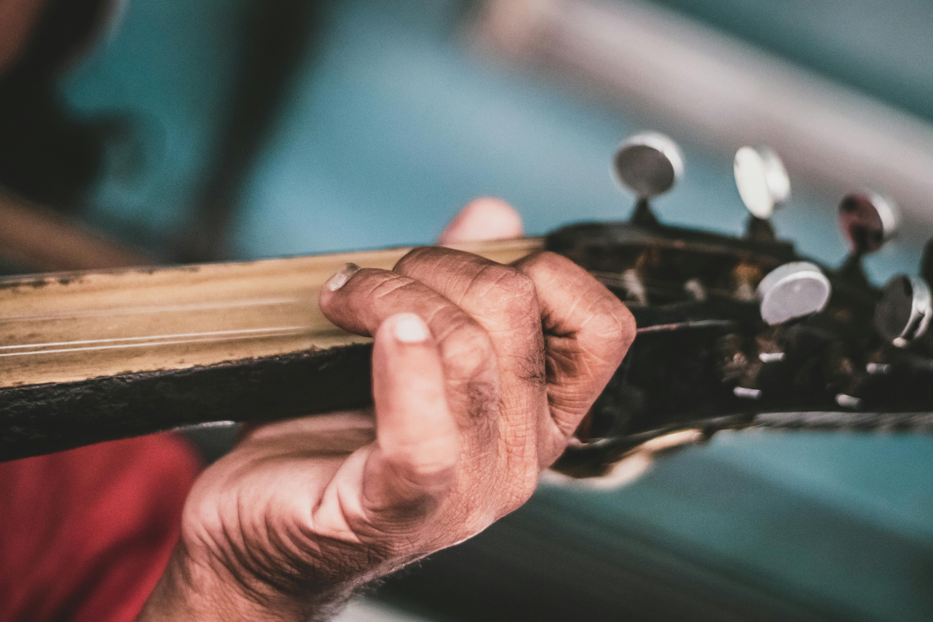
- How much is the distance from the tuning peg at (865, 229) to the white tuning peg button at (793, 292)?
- Best guess: 0.055 m.
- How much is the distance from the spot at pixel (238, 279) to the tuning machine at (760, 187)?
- Best guess: 0.120 m.
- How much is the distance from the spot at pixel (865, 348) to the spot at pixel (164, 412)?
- Best guess: 0.155 m.
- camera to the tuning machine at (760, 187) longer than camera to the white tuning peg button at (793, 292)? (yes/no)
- yes
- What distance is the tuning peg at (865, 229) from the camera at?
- It's 0.160 m away.
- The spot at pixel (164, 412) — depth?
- 0.099 m or so.
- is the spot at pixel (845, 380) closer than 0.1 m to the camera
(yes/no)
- no
